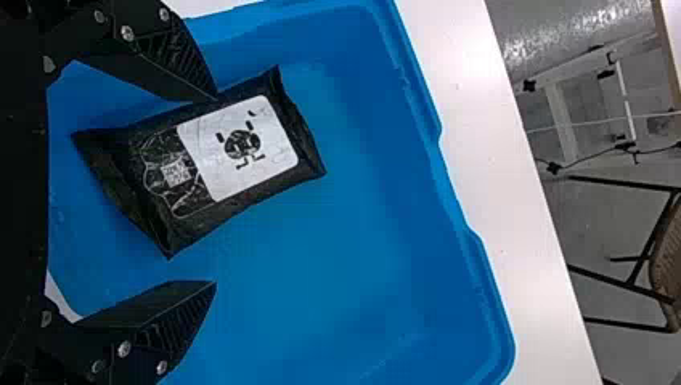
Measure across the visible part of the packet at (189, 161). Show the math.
True span ≈ 13.5 cm
Endpoints: (113, 200), (296, 108)
Apparent span = √((296 − 113)² + (200 − 108)²) = 205 px
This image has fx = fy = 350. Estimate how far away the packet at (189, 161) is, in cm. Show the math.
Depth = focal length × true span / apparent span = 350 × 13.5 / 205 = 23.0 cm
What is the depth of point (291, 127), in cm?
26.0
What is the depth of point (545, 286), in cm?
42.0
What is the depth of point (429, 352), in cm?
30.9
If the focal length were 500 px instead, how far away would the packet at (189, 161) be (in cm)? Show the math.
Depth = focal length × true span / apparent span = 500 × 13.5 / 205 = 32.9 cm
